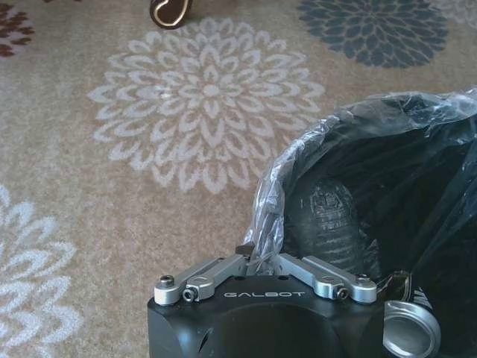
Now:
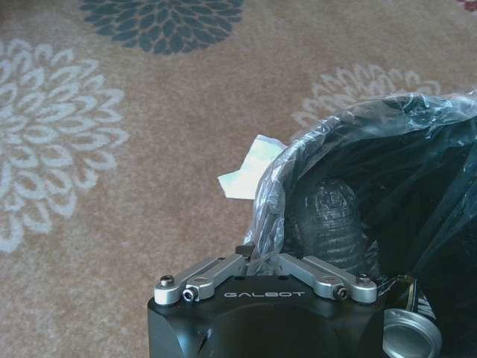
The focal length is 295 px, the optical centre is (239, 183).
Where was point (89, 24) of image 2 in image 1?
[302, 23]
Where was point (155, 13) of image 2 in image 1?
[361, 25]
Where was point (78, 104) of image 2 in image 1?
[284, 88]
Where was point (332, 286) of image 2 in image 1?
moved
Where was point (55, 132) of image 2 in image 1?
[262, 106]
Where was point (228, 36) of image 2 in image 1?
[429, 62]
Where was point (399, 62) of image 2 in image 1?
out of view
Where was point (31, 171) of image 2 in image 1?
[239, 133]
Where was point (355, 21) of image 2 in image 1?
out of view
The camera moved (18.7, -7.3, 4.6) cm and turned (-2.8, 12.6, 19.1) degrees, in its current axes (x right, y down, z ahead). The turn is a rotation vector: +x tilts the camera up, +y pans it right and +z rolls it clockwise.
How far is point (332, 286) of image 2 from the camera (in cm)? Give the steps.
Match in image 1: it moved, so can't triangulate
Depth ~ 13.3 cm
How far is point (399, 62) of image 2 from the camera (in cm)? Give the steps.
Match in image 1: out of view, so can't triangulate
Depth ~ 69.6 cm
